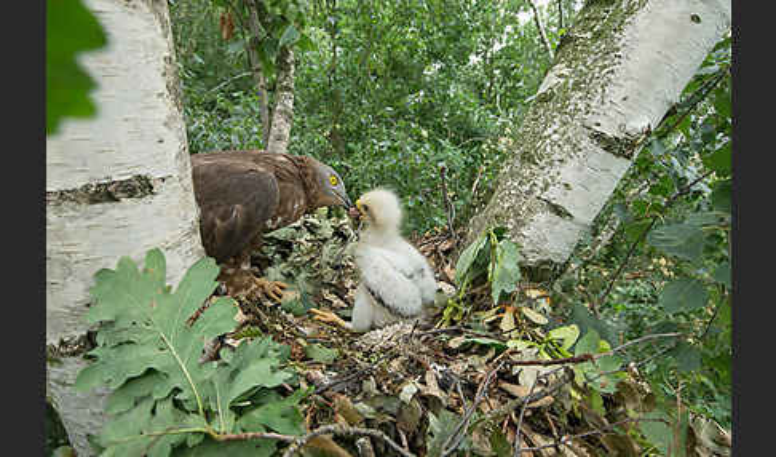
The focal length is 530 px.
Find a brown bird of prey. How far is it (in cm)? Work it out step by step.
Location: (256, 206)
Endpoints: (211, 256), (302, 155)
Size in the image = sqrt((302 - 211)^2 + (256 - 155)^2) = 136 px
Physical size ≈ 23.0 cm
Depth = focal length * physical size / size in the image = 530 * 23.0 / 136 = 89.6 cm
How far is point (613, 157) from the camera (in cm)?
59.9
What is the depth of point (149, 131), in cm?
40.8
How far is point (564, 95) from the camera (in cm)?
62.6
